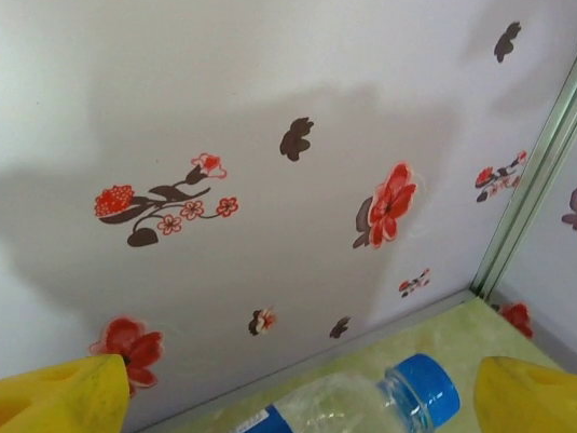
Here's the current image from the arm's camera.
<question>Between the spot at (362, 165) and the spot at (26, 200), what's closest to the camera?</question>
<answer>The closer one is the spot at (26, 200).</answer>
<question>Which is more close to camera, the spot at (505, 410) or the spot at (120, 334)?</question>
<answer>It's the spot at (505, 410).</answer>
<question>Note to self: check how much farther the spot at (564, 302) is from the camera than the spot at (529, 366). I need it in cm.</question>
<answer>Roughly 56.4 centimetres farther from the camera.</answer>
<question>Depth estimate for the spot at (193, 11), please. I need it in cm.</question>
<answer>Roughly 28.7 centimetres from the viewpoint.</answer>
